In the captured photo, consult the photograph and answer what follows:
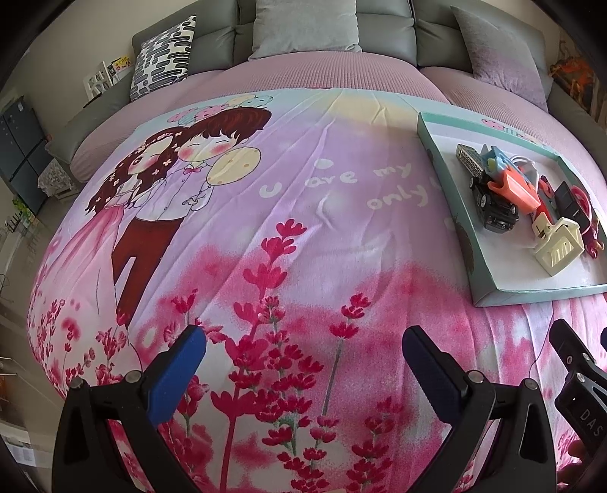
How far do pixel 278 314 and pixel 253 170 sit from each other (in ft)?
0.506

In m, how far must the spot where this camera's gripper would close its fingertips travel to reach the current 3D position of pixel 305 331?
0.010

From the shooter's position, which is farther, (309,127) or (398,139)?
(309,127)

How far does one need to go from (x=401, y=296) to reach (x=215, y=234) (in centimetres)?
15.1

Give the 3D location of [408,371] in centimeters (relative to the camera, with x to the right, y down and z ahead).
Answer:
(6.1, 6.3, 11.4)

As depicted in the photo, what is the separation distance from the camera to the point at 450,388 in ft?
0.197

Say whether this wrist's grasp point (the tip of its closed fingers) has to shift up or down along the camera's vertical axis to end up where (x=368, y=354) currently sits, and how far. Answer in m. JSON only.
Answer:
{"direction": "down", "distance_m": 0.019}

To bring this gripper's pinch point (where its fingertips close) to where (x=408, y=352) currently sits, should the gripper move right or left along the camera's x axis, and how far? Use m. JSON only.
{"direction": "right", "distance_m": 0.052}

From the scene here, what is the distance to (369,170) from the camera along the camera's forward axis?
0.206 metres

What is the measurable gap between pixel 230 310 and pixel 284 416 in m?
0.076

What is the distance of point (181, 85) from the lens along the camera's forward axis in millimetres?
629

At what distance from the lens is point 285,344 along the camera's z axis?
0.437ft

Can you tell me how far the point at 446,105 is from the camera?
0.946 ft

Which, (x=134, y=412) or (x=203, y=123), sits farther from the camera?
(x=203, y=123)

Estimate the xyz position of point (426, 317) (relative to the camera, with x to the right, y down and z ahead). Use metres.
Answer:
(0.079, 0.036, 0.129)

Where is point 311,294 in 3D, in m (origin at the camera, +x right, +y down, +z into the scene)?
(0.006, 0.021, 0.150)

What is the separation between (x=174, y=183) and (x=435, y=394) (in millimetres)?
301

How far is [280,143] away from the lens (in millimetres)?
242

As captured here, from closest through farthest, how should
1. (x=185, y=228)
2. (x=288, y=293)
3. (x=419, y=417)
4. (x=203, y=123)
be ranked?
1. (x=419, y=417)
2. (x=288, y=293)
3. (x=185, y=228)
4. (x=203, y=123)

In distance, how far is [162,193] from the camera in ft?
0.752

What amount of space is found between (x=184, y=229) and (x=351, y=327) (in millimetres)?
164

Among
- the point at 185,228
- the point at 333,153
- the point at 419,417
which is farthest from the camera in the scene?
the point at 333,153

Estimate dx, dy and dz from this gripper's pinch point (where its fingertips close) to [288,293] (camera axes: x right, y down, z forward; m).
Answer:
(-0.009, -0.014, 0.021)

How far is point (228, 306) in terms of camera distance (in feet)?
0.490

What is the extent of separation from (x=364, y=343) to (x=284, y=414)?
0.204ft

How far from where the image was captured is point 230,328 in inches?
5.55

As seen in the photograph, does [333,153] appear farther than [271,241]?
Yes
